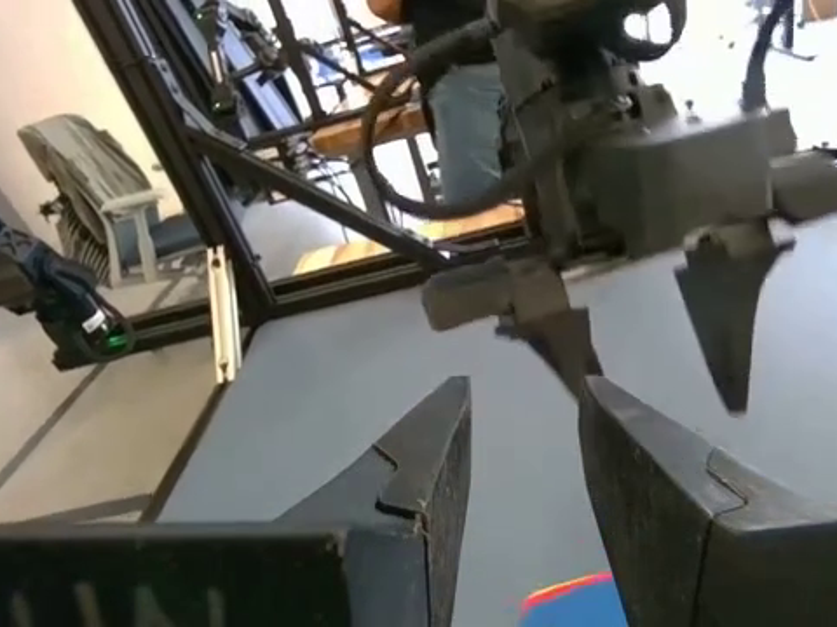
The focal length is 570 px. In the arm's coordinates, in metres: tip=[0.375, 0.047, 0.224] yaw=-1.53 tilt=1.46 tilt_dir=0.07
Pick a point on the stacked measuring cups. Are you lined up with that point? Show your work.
Stacked measuring cups: at (567, 601)
Spot straight below the gripper: below the picture
Error right in the picture ≈ -0.021 m
Error up in the picture ≈ 0.116 m
Picture right, in the arm's axes = (cos(yaw), sin(yaw)) = (cos(-1.53), sin(-1.53)) = (0.041, -0.999)
Picture up, in the arm's axes = (-sin(yaw), cos(yaw)) = (0.999, 0.041)
Move = error right * picture right + error up * picture up = -0.021 * (0.041, -0.999) + 0.116 * (0.999, 0.041) = (0.115, 0.026) m
New position = tip + move = (0.375, 0.047) + (0.115, 0.026) = (0.490, 0.073) m
Length of the move = sqrt(0.115^2 + 0.026^2) = 0.118 m
Lined up (within 0.02 m)? 0.118 >= 0.02, so no
